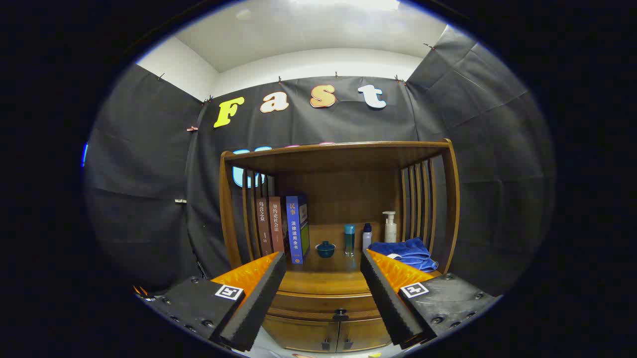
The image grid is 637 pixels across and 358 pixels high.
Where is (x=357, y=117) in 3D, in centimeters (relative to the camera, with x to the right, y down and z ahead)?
(24.4, -54.3, 101.7)

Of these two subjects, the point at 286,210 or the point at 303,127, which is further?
the point at 303,127

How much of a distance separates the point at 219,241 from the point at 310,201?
83.7 cm

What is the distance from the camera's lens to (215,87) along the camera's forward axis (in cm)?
119.4

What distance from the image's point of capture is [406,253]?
14.59 inches

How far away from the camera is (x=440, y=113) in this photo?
2.681 feet

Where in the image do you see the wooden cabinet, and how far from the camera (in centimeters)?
[451,198], 30.7 centimeters

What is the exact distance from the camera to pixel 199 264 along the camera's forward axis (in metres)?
0.939

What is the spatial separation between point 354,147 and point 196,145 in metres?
1.364

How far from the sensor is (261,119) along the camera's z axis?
3.485 feet

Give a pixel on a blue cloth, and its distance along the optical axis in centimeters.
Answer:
(405,251), 38.1 centimeters

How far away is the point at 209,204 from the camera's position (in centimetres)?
98.7

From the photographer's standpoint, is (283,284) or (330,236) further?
(330,236)

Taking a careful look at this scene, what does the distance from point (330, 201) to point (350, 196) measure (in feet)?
0.281

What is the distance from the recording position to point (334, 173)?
68.9 centimetres

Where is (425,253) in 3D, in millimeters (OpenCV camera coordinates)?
(288, 218, 348)

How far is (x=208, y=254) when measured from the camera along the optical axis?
3.099ft

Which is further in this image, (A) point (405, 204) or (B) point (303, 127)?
(B) point (303, 127)

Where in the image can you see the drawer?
[326, 303]

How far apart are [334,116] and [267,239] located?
3.164 feet
